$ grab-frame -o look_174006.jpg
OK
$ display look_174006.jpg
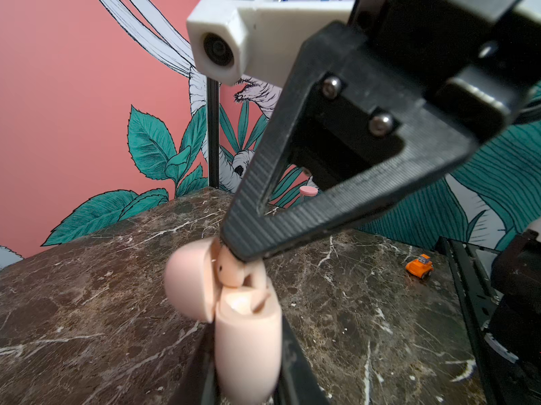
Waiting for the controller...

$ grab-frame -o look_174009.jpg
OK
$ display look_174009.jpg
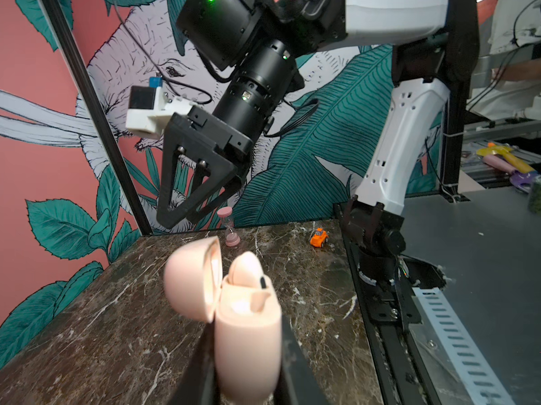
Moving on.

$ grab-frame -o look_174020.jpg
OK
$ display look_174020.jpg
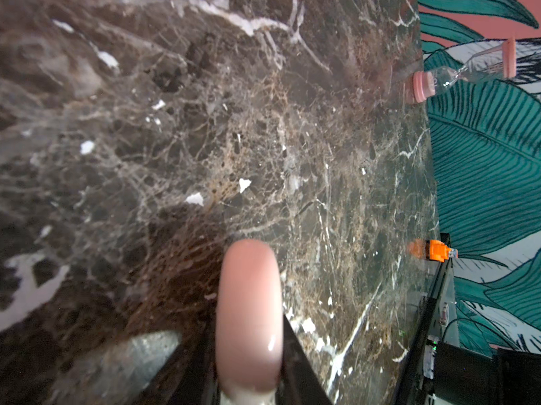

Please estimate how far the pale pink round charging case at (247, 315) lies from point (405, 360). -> I get 33.2 centimeters.
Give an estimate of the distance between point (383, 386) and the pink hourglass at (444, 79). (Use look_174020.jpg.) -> My estimate is 38.3 centimeters.
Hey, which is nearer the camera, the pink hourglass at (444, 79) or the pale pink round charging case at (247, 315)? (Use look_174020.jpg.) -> The pale pink round charging case is closer.
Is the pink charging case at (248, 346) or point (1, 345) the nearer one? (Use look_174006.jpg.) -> The pink charging case at (248, 346) is closer.
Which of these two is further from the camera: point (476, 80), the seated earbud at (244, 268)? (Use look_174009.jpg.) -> It would be point (476, 80).
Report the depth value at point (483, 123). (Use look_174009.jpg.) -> It's 103.4 centimeters away.
